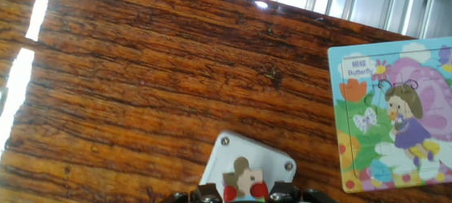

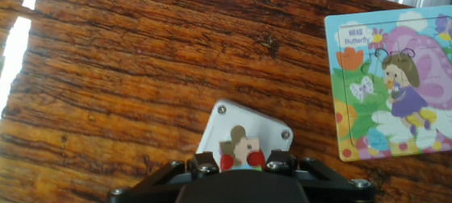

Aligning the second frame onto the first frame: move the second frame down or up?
down
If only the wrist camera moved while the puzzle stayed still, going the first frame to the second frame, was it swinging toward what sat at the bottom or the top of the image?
the bottom
